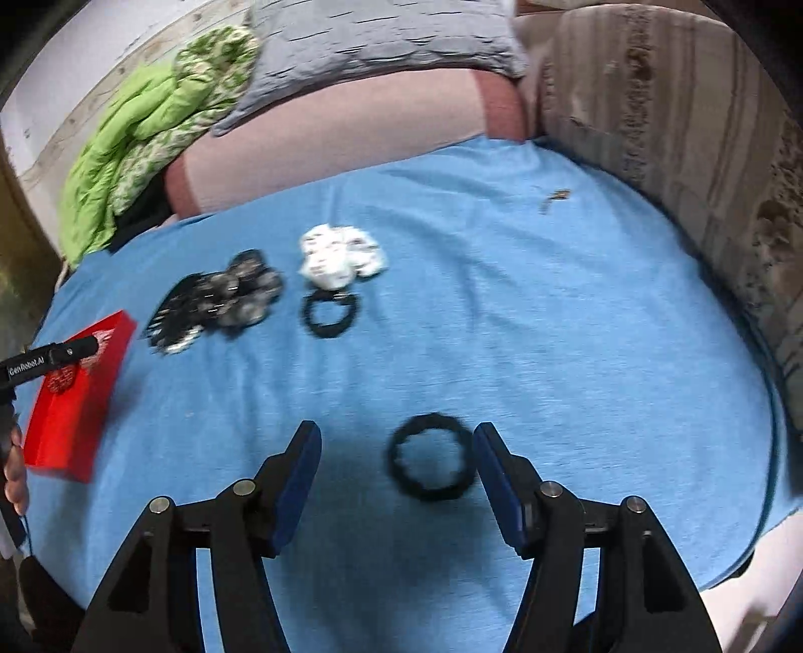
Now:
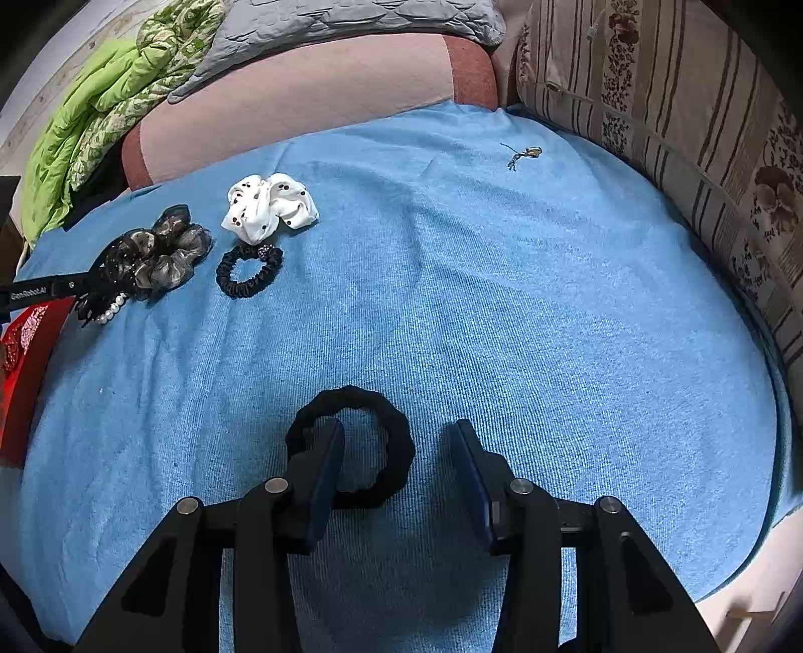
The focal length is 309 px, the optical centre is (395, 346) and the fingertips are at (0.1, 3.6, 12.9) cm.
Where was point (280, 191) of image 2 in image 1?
[354, 245]
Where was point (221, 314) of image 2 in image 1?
[310, 352]
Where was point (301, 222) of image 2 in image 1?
[372, 271]
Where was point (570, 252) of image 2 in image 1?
[595, 296]
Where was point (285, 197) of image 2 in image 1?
[359, 250]
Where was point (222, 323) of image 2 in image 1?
[313, 360]
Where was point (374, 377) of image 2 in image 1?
[450, 406]
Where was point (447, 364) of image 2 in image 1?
[503, 395]
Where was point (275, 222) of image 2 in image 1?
[351, 272]
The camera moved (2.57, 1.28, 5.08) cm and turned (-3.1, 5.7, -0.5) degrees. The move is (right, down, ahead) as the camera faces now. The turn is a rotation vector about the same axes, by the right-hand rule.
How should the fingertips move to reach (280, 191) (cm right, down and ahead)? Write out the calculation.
Same point in image 1: (354, 245)
Lens distortion: too large to triangulate
Estimated depth ≈ 19.5 cm
Right of the camera ≈ -8.5 cm
Down from the camera ≈ -11.4 cm
From the fingertips = (right, down, depth) - fingertips = (-8.5, -11.4, 19.5) - (0.1, 3.6, 12.9) = (-8.6, -15.0, 6.6) cm
Is that point where the fingertips would close? no
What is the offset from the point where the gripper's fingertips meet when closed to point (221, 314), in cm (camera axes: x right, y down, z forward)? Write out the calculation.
Same point in image 1: (310, 352)
Lens distortion: too large to triangulate
Estimated depth ≈ 18.7 cm
Right of the camera ≈ -12.0 cm
Down from the camera ≈ -2.2 cm
From the fingertips = (right, down, depth) - fingertips = (-12.0, -2.2, 18.7) - (0.1, 3.6, 12.9) = (-12.1, -5.8, 5.8) cm
Is that point where the fingertips would close? no
